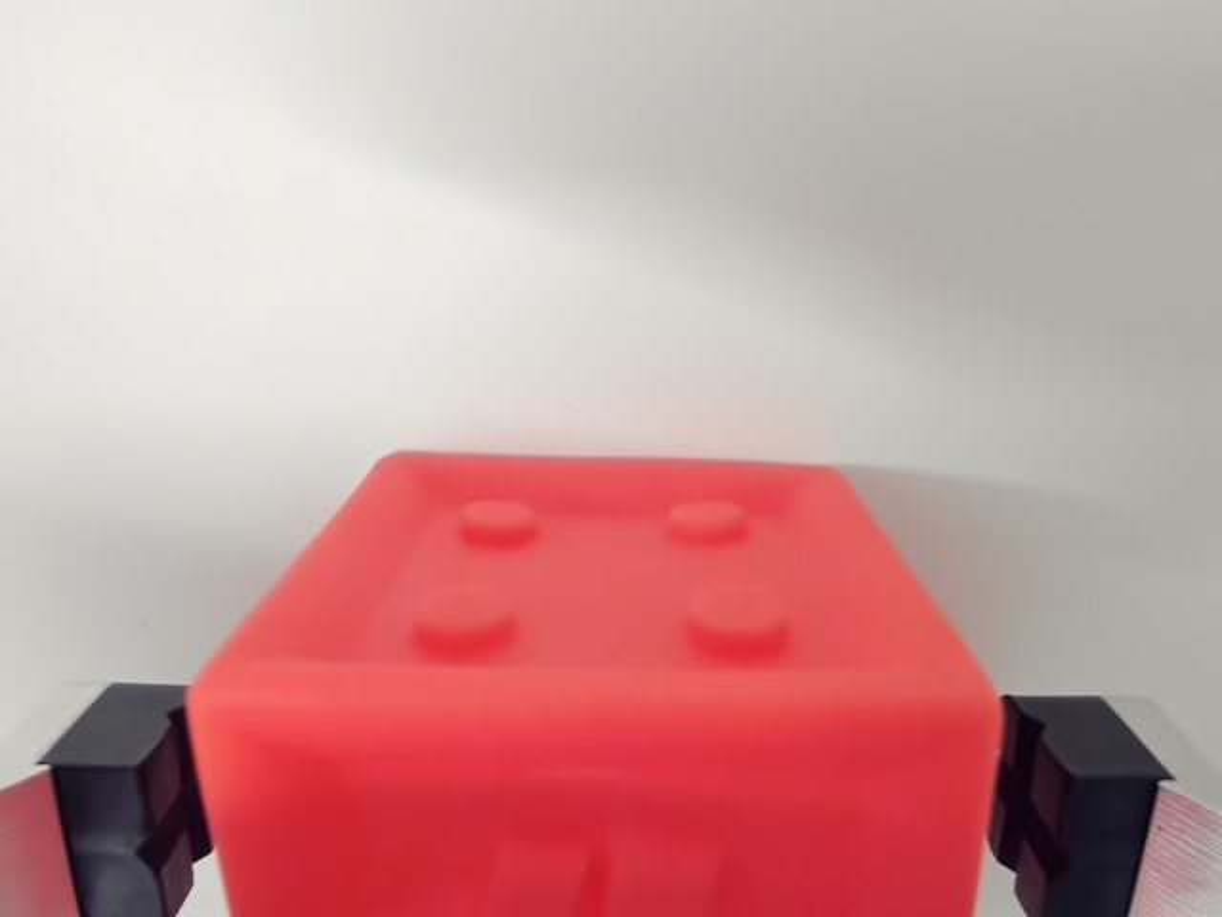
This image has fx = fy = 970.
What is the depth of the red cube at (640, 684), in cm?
6.7
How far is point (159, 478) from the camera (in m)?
0.11
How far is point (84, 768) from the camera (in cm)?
8.5
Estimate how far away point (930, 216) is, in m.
0.10
